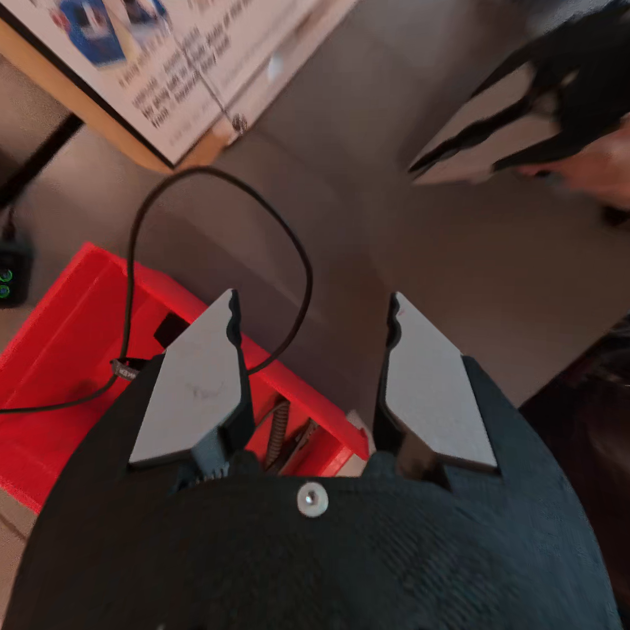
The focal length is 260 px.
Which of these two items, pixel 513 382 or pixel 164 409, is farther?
pixel 513 382

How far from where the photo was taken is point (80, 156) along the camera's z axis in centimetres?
30.1

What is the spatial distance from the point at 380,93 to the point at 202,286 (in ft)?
0.965

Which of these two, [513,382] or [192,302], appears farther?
[513,382]

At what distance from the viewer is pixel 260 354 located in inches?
10.82

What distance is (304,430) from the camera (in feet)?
1.019

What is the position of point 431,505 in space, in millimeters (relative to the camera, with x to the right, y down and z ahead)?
(22, 35, 49)

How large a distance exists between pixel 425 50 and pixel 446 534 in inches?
16.48

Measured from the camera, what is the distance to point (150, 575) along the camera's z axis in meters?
0.041

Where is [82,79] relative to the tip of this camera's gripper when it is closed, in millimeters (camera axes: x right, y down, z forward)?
(-138, -125, 5)

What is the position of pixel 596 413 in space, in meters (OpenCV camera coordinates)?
(0.382, 0.133, 0.358)

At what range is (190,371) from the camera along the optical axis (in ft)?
0.269

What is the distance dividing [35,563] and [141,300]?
304 millimetres

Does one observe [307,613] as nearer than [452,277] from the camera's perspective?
Yes

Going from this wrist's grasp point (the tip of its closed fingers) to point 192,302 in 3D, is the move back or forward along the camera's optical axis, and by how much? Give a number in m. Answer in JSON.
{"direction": "forward", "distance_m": 0.108}

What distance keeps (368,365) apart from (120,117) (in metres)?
0.304

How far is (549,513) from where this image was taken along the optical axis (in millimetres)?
51

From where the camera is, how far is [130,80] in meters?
0.168

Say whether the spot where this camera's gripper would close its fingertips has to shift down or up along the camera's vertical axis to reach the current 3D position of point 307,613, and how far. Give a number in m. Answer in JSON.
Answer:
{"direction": "down", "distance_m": 0.058}

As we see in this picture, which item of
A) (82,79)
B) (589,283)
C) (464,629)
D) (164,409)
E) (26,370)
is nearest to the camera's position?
(464,629)

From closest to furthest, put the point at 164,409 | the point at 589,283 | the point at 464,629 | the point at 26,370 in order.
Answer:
the point at 464,629
the point at 164,409
the point at 26,370
the point at 589,283

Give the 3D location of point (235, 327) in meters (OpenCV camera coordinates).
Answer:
(-0.032, 0.005, 0.108)

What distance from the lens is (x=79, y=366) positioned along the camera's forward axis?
0.288 meters

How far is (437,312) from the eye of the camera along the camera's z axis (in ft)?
1.003

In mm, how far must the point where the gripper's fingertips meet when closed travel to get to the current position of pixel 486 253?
251

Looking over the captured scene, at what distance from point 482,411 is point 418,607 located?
47mm

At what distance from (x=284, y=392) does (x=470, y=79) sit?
38.2 centimetres
